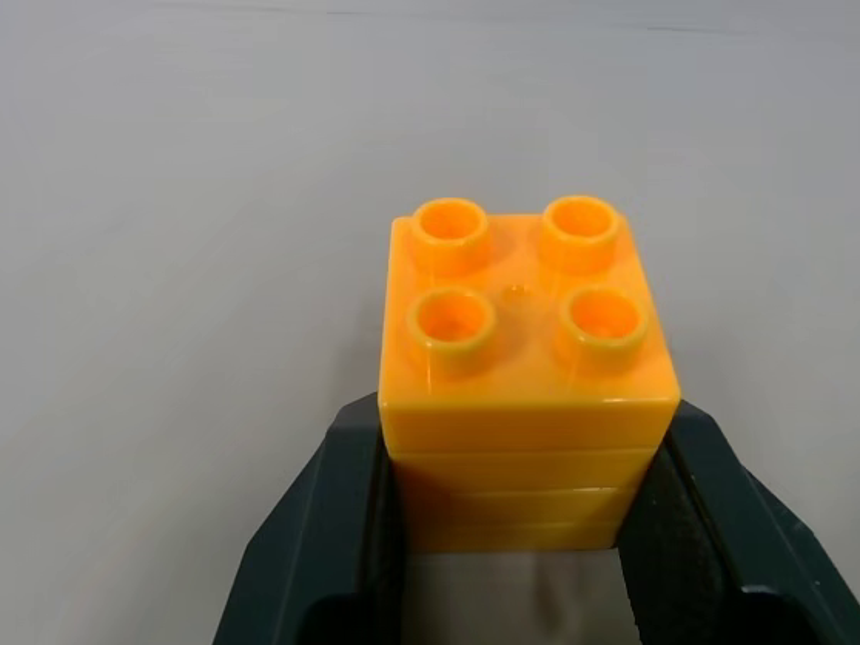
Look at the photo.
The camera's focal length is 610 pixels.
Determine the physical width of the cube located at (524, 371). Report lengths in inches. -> 1.3 inches
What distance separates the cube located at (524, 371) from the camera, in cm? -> 6.6 centimetres
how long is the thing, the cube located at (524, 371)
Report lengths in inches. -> 1.9 inches
